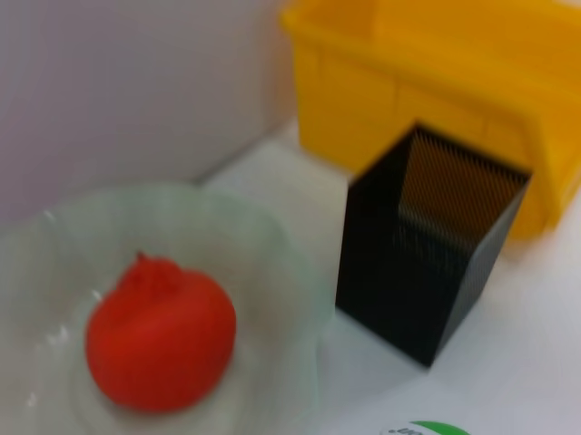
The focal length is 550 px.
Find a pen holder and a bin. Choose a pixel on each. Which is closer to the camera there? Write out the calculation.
Pen holder: pixel (425, 244), depth ≈ 28.5 cm
Bin: pixel (454, 63), depth ≈ 47.7 cm
Compare the depths: 28.5 < 47.7
Answer: pen holder
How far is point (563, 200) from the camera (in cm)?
38.2
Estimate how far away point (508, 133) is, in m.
0.342
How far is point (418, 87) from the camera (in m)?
0.366
